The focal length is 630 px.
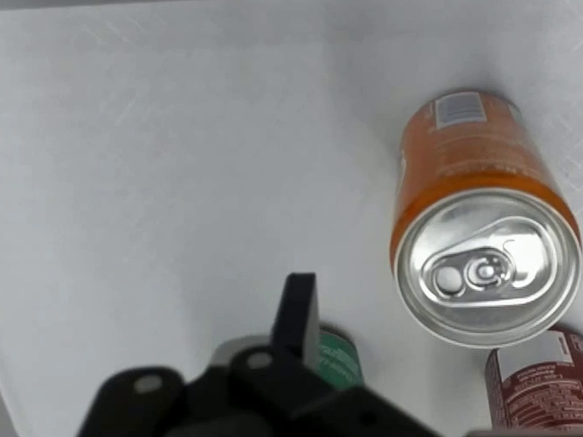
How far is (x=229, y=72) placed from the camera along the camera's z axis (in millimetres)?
273

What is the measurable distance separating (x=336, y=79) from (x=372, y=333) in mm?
131

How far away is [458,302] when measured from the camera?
0.181 meters

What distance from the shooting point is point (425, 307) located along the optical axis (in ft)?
0.606

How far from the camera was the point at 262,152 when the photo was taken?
286mm

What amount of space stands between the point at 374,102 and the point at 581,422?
15.5 cm

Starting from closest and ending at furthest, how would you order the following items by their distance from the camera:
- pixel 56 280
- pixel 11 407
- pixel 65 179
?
pixel 65 179
pixel 56 280
pixel 11 407

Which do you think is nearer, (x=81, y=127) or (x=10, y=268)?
(x=81, y=127)

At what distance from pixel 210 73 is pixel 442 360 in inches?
7.12

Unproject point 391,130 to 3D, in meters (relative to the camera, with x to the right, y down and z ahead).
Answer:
(0.043, -0.038, 0.271)

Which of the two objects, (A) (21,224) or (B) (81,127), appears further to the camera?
(A) (21,224)

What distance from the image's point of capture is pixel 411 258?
0.591 feet

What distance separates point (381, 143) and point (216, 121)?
73 mm

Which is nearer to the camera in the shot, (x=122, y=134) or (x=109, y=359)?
(x=122, y=134)

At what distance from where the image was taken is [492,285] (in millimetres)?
177

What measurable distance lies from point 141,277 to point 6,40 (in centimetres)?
12.2

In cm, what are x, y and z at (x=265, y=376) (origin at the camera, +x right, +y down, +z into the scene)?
(-0.4, 2.7, 10.8)

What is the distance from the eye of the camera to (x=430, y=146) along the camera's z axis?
0.207 m

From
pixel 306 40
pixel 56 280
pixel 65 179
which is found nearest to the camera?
pixel 306 40

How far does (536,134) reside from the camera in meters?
0.260

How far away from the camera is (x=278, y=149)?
284mm

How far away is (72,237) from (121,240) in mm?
24

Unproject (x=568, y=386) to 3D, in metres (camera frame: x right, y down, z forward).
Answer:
(0.117, 0.071, 0.254)
